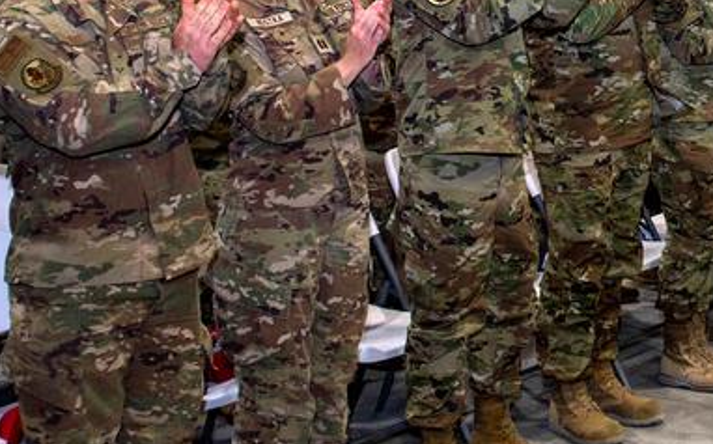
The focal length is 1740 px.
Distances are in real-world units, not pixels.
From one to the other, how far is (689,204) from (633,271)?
1.17ft

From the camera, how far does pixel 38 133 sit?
3.28m

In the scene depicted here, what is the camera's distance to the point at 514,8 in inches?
164

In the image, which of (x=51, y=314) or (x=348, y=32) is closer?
(x=51, y=314)

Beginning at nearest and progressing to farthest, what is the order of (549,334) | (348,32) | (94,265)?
(94,265)
(348,32)
(549,334)

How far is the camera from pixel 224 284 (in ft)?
12.7

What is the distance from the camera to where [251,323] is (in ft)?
12.6

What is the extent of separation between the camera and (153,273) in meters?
3.38

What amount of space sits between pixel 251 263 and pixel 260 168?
0.21 meters

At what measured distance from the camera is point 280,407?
3.90 metres

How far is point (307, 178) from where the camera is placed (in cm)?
384

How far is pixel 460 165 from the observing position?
4.28m

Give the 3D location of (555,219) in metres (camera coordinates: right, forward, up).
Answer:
(0.56, 4.88, 0.01)

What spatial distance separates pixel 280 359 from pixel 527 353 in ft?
7.55

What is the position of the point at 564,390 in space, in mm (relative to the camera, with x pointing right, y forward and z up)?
(598, 4972, -485)

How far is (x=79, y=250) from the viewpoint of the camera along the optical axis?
334cm

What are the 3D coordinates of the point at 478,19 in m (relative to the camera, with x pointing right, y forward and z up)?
(0.29, 4.14, 0.48)

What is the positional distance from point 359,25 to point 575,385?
1.64m

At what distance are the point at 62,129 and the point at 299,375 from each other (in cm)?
93

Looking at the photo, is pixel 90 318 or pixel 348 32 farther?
pixel 348 32

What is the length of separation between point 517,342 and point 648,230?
1.38 m

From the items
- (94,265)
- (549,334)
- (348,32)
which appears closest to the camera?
(94,265)
